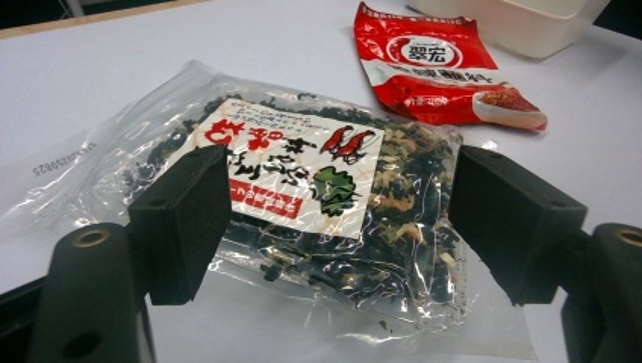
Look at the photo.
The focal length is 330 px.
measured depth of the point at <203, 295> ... 16.0 cm.
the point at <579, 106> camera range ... 33.0 cm.
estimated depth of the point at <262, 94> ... 27.1 cm.
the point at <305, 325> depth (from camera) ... 15.5 cm.
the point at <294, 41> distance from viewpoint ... 37.2 cm.
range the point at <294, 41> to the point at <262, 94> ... 13.5 cm.
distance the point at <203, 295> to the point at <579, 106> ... 38.5 cm.
